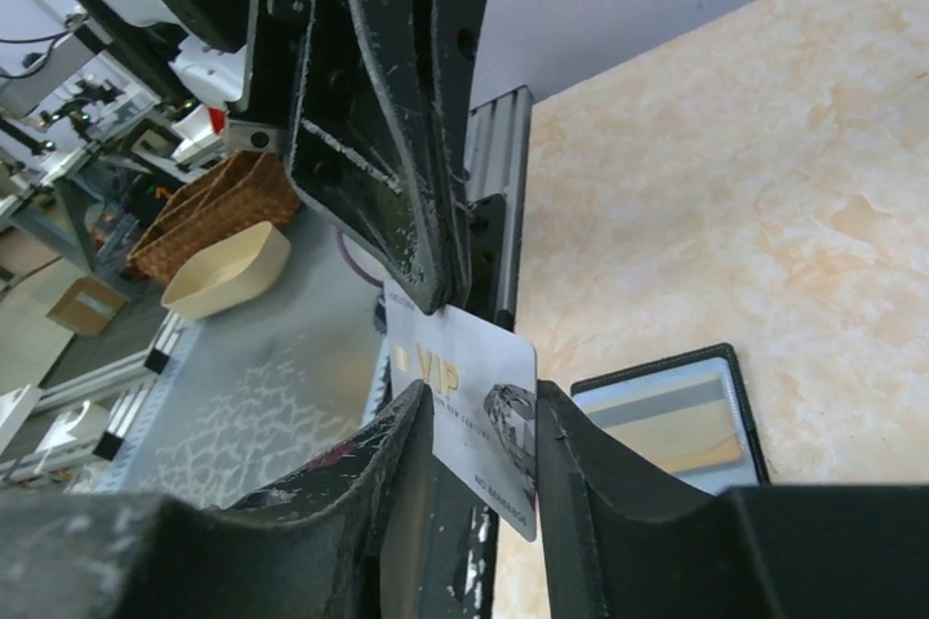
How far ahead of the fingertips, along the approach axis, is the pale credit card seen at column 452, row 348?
12 millimetres
